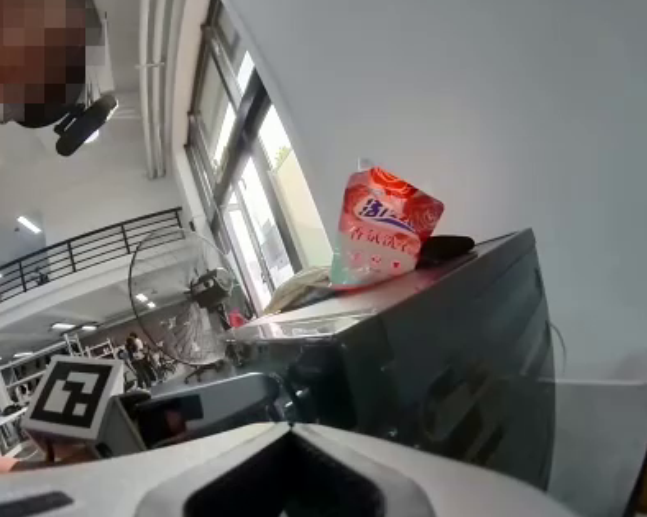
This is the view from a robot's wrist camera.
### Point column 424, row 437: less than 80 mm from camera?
No

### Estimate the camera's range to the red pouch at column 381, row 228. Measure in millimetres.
446 mm

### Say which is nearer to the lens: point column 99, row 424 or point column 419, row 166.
Point column 99, row 424

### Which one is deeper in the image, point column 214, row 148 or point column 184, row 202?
Point column 184, row 202

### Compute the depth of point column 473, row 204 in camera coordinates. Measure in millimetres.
719 mm

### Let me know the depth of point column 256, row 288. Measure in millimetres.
3479 mm

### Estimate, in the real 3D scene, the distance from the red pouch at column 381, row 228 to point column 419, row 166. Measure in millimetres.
521 mm

